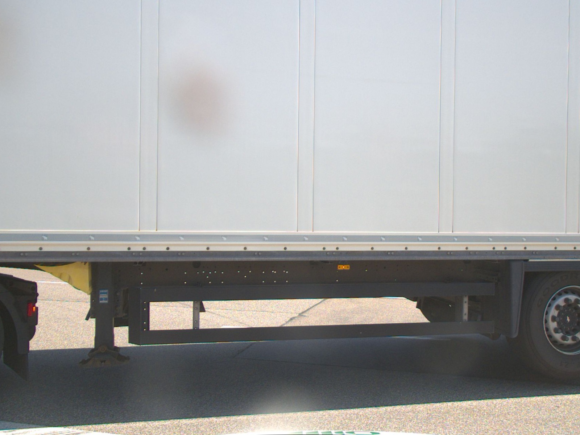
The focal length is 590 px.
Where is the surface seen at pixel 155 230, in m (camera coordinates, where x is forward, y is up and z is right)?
(4.74, -0.09, -1.08)

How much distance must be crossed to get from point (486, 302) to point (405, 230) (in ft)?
3.63

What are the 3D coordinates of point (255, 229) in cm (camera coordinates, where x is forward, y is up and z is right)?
(488, -9, -29)

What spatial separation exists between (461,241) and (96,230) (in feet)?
9.75

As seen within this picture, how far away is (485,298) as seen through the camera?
5562 mm

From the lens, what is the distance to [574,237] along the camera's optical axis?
199 inches

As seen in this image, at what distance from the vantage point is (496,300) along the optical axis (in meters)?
5.39

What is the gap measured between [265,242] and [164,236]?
2.64 feet

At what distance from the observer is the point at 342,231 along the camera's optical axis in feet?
16.5

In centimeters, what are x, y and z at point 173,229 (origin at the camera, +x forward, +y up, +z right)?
(478, -10, -94)

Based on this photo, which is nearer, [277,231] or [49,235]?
[49,235]

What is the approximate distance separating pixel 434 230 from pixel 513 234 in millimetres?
668

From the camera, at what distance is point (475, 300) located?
5.96 m

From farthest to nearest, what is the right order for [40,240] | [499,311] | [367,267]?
[499,311], [367,267], [40,240]

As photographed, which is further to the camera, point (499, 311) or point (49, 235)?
point (499, 311)

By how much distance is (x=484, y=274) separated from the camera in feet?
17.4

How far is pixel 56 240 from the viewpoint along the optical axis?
4.31m

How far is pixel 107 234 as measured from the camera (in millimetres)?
4424

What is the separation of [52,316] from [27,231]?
0.66m

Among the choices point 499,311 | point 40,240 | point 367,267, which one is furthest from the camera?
point 499,311

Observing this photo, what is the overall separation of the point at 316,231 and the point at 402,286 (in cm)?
282

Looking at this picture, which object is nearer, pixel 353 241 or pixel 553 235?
pixel 353 241

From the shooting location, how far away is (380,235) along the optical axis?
475 centimetres
